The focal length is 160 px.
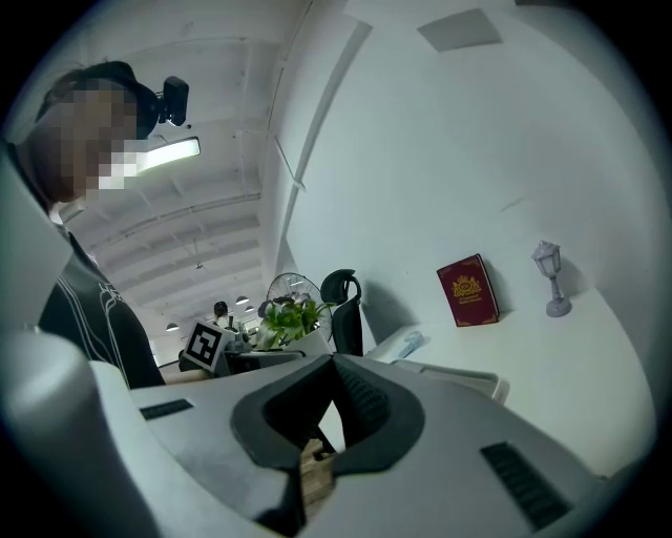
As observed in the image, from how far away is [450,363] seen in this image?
32.4 cm

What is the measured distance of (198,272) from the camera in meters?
3.486

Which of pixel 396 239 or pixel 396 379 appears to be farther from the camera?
pixel 396 239

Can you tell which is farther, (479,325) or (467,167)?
(479,325)

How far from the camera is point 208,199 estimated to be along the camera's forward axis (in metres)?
2.101

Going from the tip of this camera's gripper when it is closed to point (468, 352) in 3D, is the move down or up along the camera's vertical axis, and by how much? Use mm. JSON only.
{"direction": "down", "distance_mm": 161}

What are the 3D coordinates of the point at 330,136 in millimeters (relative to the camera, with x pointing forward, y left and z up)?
(795, 37, 824)

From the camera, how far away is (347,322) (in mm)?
650

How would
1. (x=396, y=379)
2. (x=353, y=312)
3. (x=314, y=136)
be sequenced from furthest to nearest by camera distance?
1. (x=314, y=136)
2. (x=353, y=312)
3. (x=396, y=379)

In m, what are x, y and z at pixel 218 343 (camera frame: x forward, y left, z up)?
(0.186, 0.169, -0.103)

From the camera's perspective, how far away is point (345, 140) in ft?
2.334

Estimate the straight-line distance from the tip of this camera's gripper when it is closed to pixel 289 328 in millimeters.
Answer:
137

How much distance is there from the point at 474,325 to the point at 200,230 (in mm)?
4267

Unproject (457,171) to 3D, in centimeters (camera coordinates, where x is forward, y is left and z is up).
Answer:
(37.4, -37.5, 30.9)

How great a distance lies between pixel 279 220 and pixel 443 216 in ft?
6.268

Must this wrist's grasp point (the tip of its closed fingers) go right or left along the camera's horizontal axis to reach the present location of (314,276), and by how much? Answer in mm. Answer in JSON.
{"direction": "left", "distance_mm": 221}

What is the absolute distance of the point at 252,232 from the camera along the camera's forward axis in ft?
11.731

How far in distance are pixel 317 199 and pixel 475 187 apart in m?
1.017

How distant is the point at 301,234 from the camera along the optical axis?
161.6cm

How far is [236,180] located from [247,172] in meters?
0.268

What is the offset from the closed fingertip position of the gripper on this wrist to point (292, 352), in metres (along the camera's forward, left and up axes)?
(0.102, 0.056, -0.064)

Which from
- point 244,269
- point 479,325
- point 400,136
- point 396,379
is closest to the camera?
point 396,379

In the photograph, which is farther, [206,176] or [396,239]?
[206,176]

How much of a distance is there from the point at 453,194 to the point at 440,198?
0.046m

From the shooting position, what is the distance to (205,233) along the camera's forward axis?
2819mm

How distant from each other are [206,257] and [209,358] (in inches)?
174.75

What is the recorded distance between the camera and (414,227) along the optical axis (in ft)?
1.887
